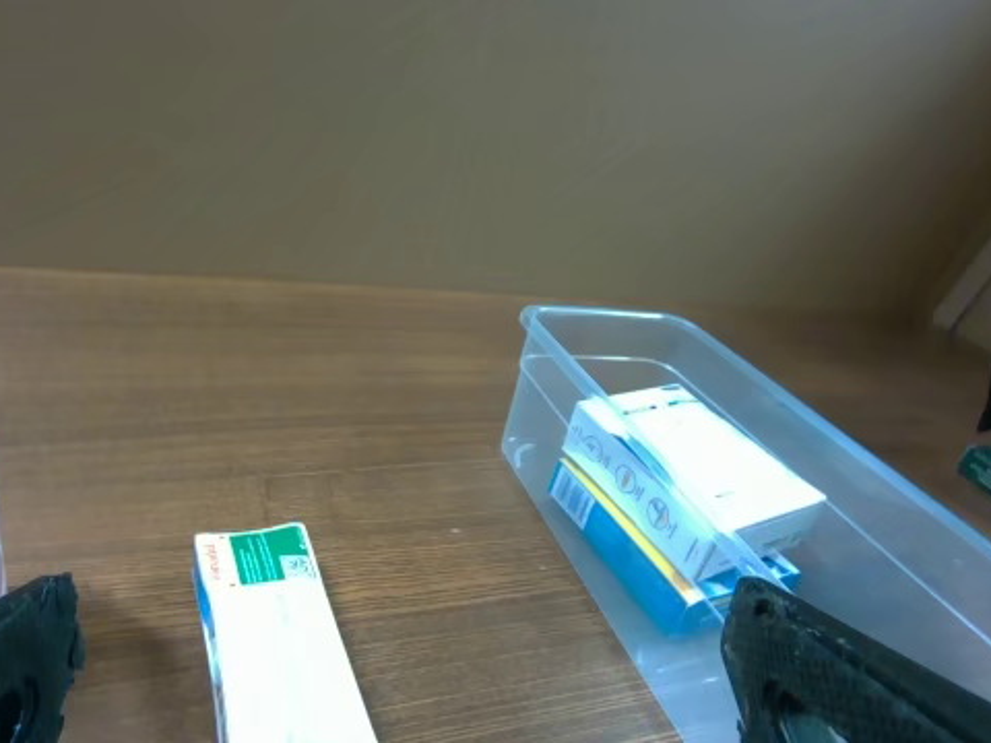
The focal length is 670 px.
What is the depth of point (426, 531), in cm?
36.8
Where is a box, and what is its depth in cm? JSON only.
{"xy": [649, 442], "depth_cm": 32.1}
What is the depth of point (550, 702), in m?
0.289
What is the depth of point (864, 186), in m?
0.759
